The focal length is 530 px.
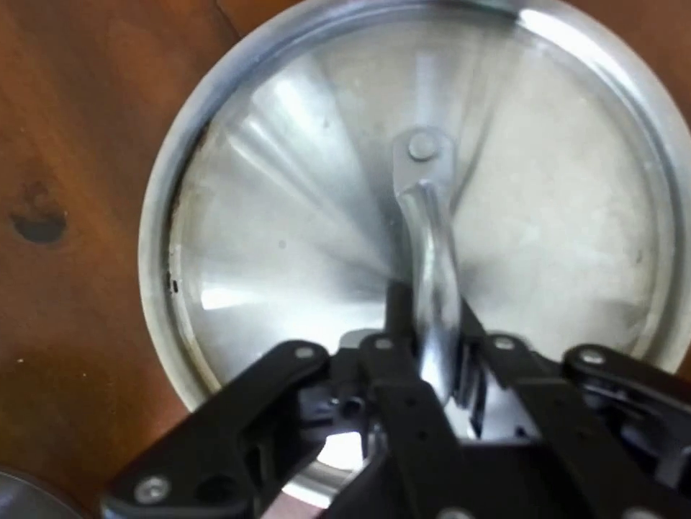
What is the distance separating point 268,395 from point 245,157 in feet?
0.30

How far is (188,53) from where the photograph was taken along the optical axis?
168mm

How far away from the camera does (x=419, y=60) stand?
0.16 meters

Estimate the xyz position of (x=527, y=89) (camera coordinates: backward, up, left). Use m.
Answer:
(-0.160, 0.051, -0.054)

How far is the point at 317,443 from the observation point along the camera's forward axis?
0.12 meters

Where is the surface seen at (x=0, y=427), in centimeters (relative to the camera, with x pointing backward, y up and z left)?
(-20.8, -6.8, 13.9)

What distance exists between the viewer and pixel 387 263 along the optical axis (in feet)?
0.57

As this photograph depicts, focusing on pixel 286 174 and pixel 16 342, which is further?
pixel 16 342

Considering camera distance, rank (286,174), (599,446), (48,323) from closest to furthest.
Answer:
(599,446), (286,174), (48,323)

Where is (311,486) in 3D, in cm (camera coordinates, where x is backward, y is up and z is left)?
(-11.4, -4.9, 0.7)

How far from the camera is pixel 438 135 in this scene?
0.538 ft

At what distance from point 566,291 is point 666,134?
0.05 m

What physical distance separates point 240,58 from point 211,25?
17 millimetres

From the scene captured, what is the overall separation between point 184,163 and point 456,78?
8.9 cm

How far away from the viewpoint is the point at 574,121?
16.2 cm

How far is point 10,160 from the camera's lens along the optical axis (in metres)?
0.18

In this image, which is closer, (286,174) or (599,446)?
(599,446)

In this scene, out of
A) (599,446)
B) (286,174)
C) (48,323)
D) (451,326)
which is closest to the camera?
(599,446)

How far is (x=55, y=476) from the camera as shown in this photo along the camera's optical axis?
21.3cm

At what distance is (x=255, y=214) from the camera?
0.569 feet

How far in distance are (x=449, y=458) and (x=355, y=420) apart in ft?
0.14

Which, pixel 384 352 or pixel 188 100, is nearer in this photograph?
pixel 384 352

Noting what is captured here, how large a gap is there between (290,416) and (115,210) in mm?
116
